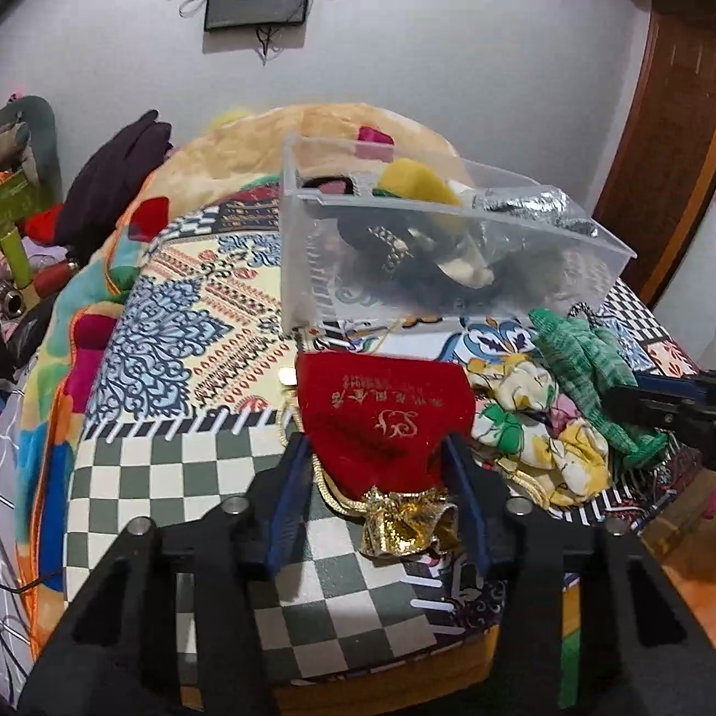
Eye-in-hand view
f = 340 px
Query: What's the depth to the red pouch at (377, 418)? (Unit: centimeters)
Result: It's about 11.7 centimeters away.
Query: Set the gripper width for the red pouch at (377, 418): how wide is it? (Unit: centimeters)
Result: Close to 6.3 centimeters.
